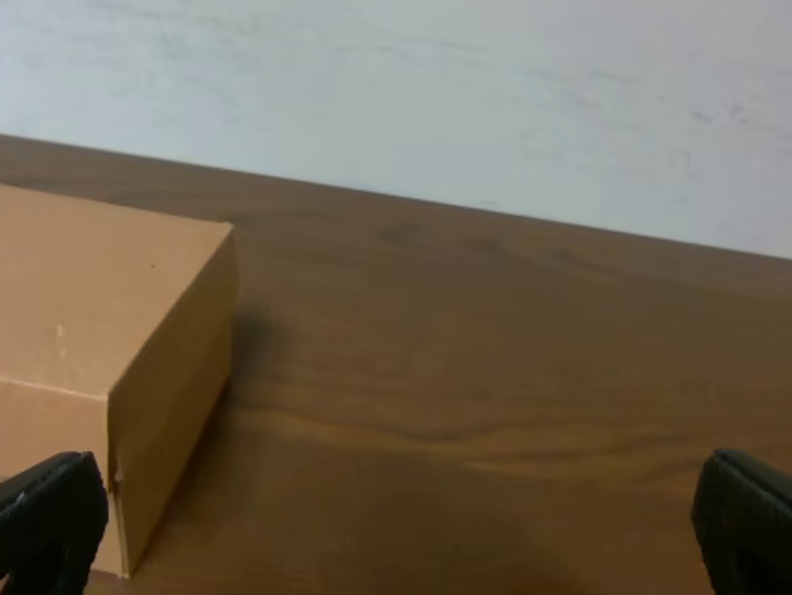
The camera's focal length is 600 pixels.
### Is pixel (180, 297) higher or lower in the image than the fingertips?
higher

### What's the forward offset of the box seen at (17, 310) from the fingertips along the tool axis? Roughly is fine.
about 119 mm

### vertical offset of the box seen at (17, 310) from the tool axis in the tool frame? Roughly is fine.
down by 30 mm

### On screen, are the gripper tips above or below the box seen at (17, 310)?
below

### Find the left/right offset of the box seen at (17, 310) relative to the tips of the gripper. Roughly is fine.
left by 136 mm

